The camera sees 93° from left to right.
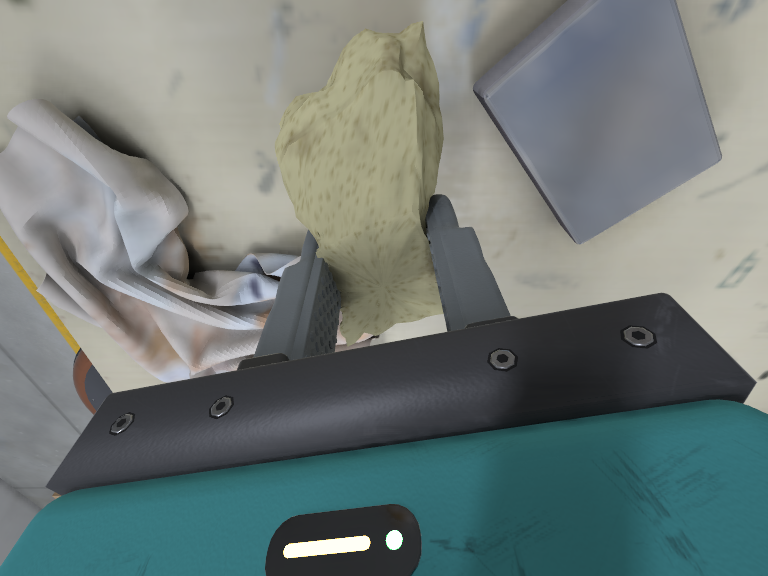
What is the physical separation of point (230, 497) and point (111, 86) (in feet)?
0.651

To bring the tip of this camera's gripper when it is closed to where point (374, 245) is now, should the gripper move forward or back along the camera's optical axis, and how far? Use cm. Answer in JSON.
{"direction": "back", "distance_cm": 2.8}

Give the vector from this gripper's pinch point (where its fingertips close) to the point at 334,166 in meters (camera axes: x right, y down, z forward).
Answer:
(-0.015, -0.015, -0.035)

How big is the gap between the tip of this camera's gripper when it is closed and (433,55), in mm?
84

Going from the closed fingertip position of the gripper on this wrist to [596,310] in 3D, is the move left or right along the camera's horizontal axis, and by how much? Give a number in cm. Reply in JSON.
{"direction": "right", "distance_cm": 3.7}

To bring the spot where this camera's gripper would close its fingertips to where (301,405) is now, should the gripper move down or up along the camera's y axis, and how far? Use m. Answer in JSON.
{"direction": "down", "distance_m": 0.044}

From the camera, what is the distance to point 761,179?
200 millimetres

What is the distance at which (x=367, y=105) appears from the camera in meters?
0.111

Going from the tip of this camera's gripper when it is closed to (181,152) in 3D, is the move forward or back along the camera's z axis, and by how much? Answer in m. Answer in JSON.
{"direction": "forward", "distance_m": 0.035}

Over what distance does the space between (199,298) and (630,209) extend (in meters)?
0.235

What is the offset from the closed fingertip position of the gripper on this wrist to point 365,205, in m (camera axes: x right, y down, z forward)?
(-0.005, -0.002, -0.034)

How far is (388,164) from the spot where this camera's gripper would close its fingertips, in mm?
40

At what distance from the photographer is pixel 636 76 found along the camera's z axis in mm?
146

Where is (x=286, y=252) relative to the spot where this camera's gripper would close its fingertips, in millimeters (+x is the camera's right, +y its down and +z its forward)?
(-59, 2, 74)

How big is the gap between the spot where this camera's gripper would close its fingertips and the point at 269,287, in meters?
0.102

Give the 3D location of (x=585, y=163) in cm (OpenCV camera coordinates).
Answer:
(9.3, -5.8, 16.8)

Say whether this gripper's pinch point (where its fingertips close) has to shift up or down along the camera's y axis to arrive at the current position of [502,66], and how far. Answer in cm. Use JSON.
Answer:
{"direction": "up", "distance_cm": 7.0}

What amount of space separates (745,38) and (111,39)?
0.909 ft

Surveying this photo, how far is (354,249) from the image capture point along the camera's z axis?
4.83 inches

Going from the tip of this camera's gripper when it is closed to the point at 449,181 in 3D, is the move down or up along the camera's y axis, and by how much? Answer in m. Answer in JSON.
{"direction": "up", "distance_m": 0.034}
